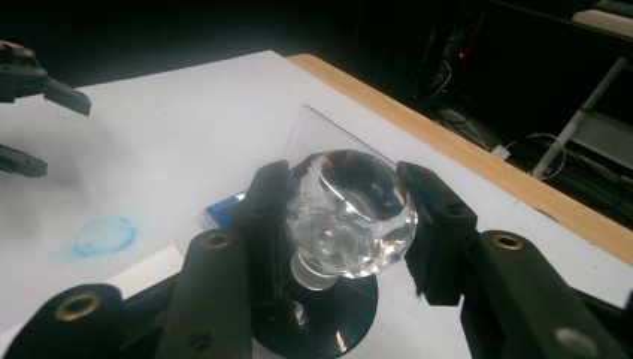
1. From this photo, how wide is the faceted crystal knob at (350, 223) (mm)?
roughly 34 mm
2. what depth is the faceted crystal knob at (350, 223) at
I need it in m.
roughly 0.085 m
